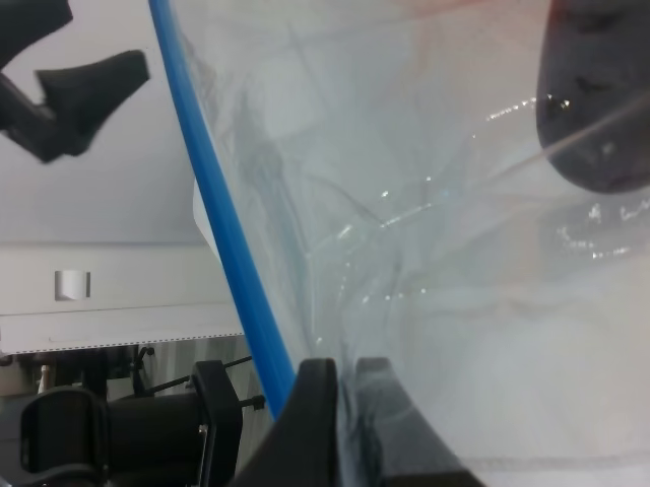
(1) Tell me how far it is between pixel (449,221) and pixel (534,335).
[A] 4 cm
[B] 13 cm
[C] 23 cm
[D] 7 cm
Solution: D
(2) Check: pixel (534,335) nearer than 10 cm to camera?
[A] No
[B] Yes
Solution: A
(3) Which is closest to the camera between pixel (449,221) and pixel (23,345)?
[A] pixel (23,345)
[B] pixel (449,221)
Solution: B
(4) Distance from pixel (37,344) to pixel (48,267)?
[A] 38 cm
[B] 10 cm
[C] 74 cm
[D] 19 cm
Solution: D
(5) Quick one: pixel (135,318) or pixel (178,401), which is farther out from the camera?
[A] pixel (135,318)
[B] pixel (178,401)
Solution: A
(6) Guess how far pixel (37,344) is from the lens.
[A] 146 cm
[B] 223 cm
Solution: A
